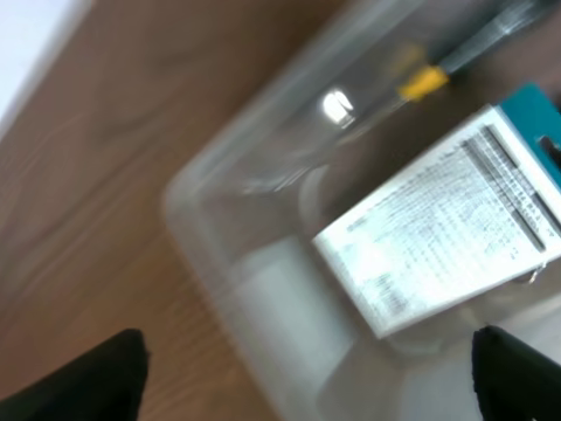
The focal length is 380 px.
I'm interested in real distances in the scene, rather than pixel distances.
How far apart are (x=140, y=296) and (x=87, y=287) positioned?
69 millimetres

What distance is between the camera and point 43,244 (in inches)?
16.11

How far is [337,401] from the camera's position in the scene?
241mm

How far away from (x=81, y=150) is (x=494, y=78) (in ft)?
1.150

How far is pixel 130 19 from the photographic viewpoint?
33.1cm

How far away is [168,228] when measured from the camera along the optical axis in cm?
33.5

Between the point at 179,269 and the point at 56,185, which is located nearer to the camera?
the point at 179,269

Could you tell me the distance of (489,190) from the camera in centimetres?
17.5

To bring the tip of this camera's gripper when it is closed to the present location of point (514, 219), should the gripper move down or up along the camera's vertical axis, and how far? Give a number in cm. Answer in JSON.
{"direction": "up", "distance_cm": 3.0}

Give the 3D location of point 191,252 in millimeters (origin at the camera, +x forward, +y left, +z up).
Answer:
(327, 74, -35)

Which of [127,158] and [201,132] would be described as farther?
[127,158]

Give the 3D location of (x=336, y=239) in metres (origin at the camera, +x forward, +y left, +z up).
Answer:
(0.244, -0.036, -0.018)

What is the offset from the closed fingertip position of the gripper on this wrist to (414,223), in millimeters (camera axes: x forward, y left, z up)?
(110, -65, 26)

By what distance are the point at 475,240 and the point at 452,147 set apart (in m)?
0.048

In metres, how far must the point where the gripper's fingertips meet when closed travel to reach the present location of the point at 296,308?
0.162

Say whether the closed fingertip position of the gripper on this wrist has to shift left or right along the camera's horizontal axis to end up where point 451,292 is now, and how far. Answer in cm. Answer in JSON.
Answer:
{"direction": "right", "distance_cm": 8.4}

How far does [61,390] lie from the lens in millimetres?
67

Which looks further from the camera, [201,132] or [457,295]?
[201,132]

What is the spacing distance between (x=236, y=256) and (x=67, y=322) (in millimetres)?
274

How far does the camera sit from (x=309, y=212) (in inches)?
10.80

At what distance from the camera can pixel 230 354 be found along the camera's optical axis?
31.9 cm

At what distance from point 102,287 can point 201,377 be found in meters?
0.131

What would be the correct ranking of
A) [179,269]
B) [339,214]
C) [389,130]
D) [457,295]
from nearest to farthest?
[457,295]
[389,130]
[339,214]
[179,269]

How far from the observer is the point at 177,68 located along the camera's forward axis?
12.40 inches

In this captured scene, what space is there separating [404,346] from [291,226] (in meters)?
0.116

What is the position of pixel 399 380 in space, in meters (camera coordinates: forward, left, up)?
(0.257, -0.083, -0.119)

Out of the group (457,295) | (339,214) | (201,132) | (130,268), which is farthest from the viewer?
(130,268)
